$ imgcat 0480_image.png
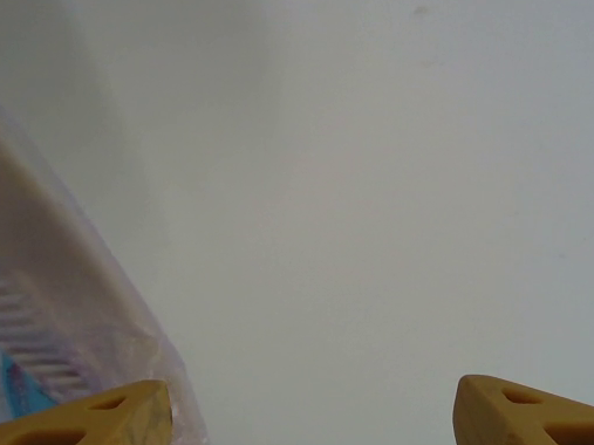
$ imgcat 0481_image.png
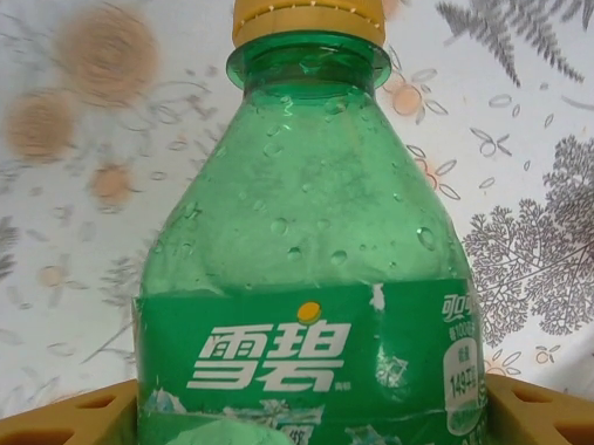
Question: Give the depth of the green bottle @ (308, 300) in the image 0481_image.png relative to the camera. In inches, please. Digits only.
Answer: 2.6

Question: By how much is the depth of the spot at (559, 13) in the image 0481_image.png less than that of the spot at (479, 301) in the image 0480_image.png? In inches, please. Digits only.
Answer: 4.8

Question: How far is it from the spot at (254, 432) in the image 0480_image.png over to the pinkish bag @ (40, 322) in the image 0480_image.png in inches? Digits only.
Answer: 17.0

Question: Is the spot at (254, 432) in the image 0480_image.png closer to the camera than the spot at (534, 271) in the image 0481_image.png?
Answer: no

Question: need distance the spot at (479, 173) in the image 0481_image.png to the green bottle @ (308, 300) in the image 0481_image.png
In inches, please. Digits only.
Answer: 6.4

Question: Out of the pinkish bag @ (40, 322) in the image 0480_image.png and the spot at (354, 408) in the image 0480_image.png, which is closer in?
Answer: pinkish bag @ (40, 322) in the image 0480_image.png

